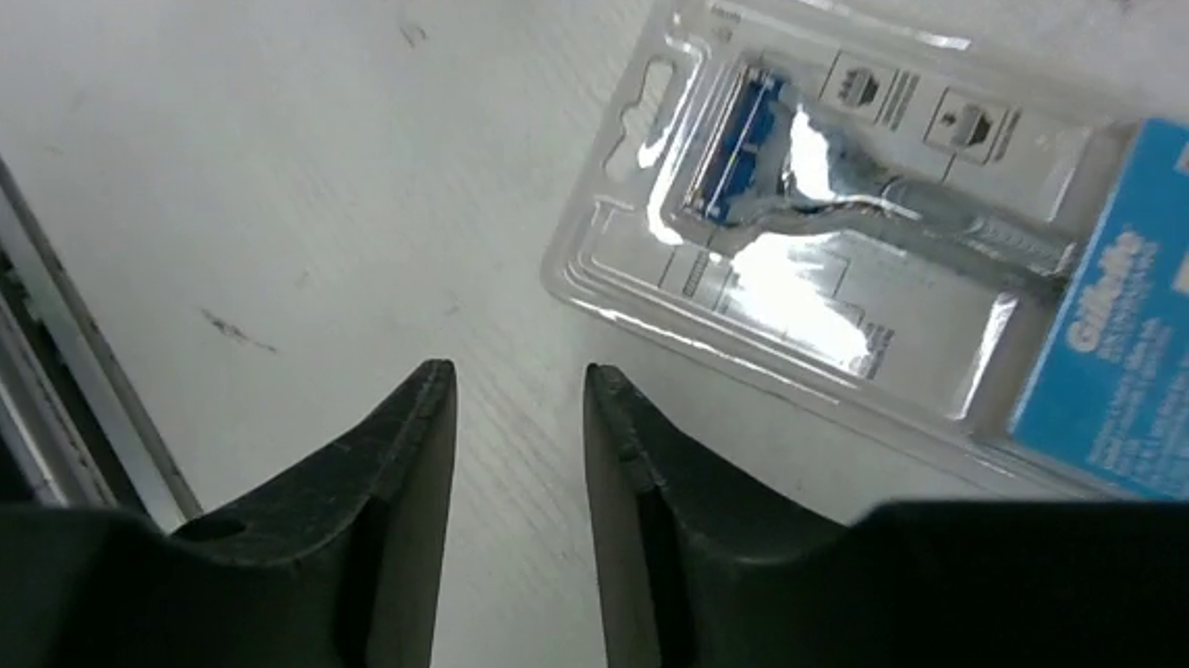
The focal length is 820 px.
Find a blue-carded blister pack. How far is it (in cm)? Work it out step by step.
Position in the image: (887, 220)
Endpoints: (846, 426), (1003, 53)
Apparent size = sqrt((1003 - 846)^2 + (426 - 53)^2) = 405 px
Physical size ≈ 10.4 cm
Depth = focal length * physical size / apparent size = 820 * 10.4 / 405 = 21.1 cm
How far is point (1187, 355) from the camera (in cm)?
17.4
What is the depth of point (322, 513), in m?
0.079
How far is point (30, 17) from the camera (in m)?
0.276
